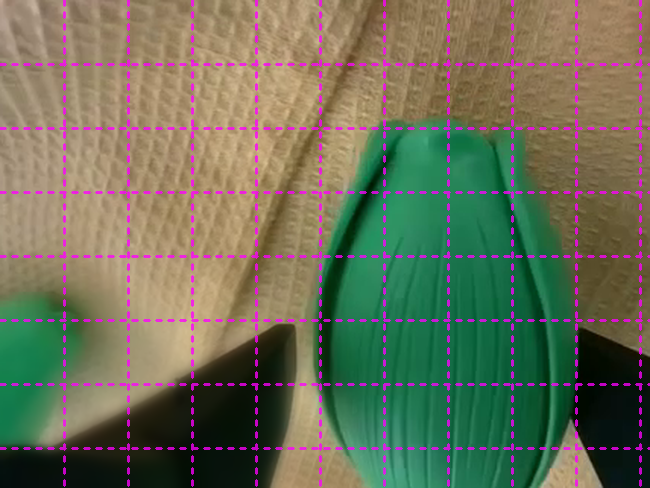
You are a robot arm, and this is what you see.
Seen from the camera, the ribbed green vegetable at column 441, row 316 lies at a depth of eight centimetres.
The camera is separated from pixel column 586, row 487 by twelve centimetres.
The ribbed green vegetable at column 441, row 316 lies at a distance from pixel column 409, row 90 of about four centimetres.
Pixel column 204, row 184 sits eleven centimetres from the camera.
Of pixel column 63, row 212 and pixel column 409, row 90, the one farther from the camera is pixel column 63, row 212.
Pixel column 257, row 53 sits nine centimetres from the camera.
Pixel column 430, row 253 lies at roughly eight centimetres from the camera.
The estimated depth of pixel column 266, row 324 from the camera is thirteen centimetres.
